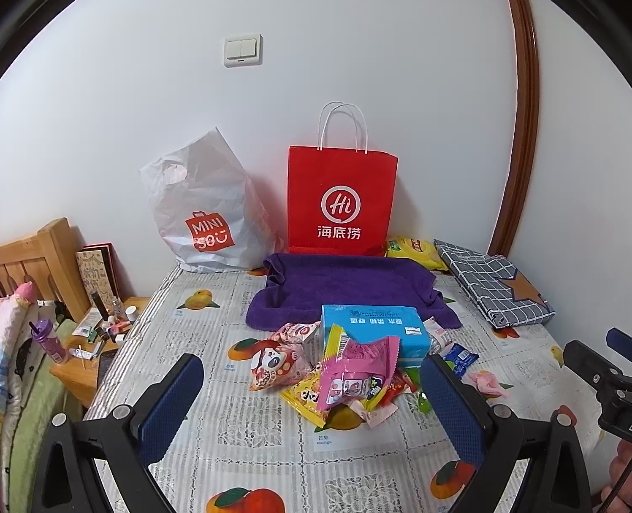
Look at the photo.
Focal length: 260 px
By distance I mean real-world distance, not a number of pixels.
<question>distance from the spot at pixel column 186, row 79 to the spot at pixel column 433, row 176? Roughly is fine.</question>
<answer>69 cm</answer>
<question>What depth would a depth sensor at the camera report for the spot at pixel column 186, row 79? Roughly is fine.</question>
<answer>46 cm</answer>
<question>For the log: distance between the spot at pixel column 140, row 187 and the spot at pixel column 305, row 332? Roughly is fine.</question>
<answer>62 cm</answer>
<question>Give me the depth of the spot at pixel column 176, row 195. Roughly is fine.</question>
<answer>44 cm</answer>
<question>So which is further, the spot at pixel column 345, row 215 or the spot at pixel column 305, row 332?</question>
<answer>the spot at pixel column 345, row 215</answer>
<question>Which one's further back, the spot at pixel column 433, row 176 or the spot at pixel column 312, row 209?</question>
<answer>the spot at pixel column 433, row 176</answer>
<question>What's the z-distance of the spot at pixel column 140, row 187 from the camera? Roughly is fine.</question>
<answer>58 cm</answer>
